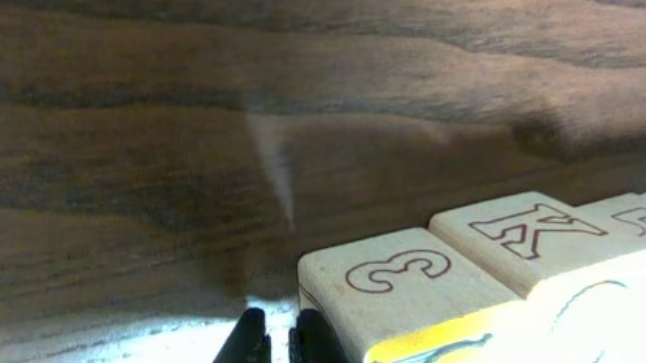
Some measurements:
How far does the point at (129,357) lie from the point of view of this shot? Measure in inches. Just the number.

3.8

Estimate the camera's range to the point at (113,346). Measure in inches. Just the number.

3.7

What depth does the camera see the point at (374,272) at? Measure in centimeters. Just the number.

9.5

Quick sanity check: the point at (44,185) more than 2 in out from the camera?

yes

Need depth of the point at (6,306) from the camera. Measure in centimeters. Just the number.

8.4

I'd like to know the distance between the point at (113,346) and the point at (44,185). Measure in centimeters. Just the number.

3.4

